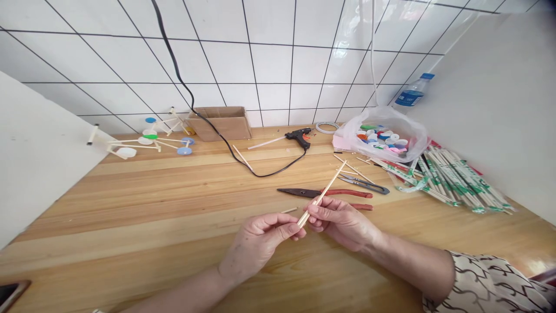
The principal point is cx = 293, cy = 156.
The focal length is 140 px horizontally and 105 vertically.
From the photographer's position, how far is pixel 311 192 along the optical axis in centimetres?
29.9

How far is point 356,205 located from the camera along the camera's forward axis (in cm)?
27.3

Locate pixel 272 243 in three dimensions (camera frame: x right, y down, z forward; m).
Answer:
(-0.027, 0.147, 0.173)

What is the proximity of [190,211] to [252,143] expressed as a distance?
0.265 m

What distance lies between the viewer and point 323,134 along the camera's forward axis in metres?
0.491

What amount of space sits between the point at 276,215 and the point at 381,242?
0.148 metres

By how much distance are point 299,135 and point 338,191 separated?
25.4 centimetres

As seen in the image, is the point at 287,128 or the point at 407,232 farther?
the point at 287,128

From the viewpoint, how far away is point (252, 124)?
1.606 feet

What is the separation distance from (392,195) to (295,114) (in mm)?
430

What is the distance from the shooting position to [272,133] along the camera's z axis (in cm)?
47.9

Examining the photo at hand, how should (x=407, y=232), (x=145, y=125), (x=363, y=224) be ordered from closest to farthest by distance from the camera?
(x=363, y=224) < (x=407, y=232) < (x=145, y=125)

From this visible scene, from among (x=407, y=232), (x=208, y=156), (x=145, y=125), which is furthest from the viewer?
(x=145, y=125)

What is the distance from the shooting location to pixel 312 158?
39.5cm

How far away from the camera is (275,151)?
0.407 meters

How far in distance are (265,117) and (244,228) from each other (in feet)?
1.403

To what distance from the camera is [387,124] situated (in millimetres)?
518

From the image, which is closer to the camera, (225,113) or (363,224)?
(363,224)

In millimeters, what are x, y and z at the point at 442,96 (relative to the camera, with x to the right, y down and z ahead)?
(468, -252, 428)

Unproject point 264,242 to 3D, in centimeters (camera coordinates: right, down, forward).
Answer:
(-3.7, 14.1, 16.9)

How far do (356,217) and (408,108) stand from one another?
0.542 meters

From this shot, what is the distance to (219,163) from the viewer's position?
0.359 m
